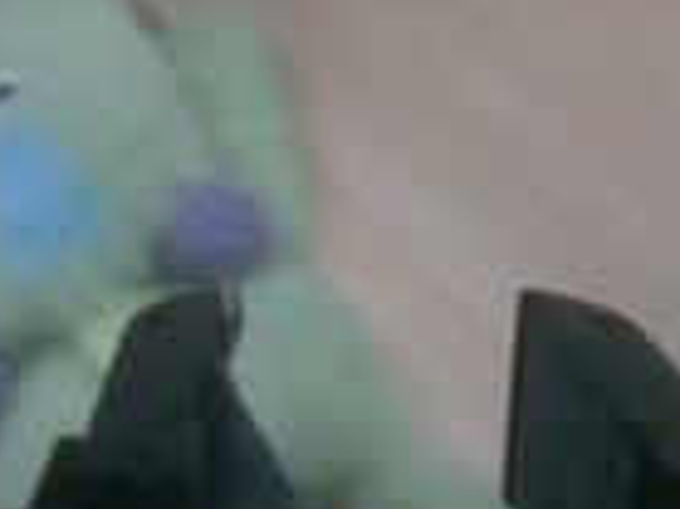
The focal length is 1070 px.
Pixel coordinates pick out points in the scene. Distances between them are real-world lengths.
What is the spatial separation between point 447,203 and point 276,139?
31 mm

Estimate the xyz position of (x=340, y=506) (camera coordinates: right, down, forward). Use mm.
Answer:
(0, 36, 152)

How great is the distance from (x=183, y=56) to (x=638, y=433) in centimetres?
12.8

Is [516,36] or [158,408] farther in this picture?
[516,36]

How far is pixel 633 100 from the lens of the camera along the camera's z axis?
0.193 metres

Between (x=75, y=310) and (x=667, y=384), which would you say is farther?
(x=75, y=310)

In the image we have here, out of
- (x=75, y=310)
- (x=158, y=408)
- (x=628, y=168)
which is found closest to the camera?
(x=158, y=408)

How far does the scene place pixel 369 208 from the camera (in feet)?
0.591

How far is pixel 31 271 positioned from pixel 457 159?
3.04 inches

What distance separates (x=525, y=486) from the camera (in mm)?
97

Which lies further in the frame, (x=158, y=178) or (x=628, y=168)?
(x=628, y=168)

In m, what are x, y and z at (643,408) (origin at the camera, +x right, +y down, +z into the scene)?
(0.022, 0.011, 0.079)

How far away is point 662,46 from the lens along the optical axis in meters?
0.200

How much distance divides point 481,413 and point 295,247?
0.038 meters

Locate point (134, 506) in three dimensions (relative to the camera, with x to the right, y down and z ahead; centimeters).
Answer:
(-1.4, 1.7, 7.1)

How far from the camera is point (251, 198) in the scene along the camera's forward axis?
16.0cm

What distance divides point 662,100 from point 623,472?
13.0 centimetres

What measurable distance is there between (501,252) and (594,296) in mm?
16

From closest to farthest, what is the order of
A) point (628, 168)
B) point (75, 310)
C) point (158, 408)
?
point (158, 408)
point (75, 310)
point (628, 168)

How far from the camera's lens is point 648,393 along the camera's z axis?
0.082 m

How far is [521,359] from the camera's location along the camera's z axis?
102mm

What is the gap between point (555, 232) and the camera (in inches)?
6.99

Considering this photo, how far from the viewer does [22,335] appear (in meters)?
0.144
